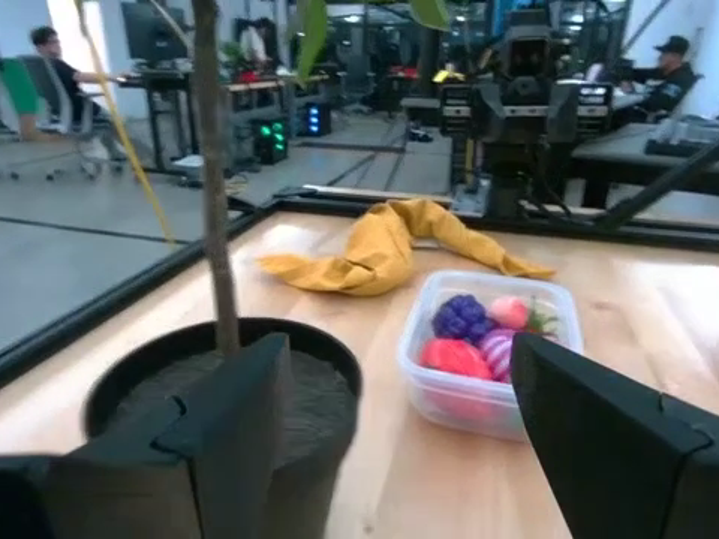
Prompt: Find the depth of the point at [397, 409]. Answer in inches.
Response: Somewhere near 13.7 in.

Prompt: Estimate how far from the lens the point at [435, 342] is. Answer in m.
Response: That's 0.357 m.

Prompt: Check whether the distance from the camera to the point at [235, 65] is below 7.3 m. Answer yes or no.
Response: yes

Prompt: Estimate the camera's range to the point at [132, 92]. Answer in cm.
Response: It's about 383.0 cm away.

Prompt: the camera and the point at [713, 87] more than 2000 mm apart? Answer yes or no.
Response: yes

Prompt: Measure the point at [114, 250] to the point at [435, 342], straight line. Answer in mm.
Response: Close to 2456 mm.

